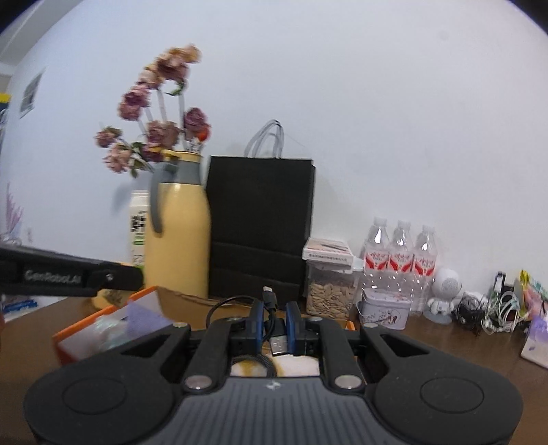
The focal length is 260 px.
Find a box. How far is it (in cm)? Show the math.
Pixel: (322, 251)
Endpoints: (303, 248), (353, 255)
Size in the image = √((353 − 303)² + (255 − 248)²) = 50 px
True size ≈ 9.6 cm
Depth = focal length × true size ÷ size in the image = 260 × 9.6 ÷ 50 = 49.9 cm
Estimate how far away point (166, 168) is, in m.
0.414
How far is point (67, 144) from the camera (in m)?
0.818
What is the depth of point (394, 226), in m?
0.579
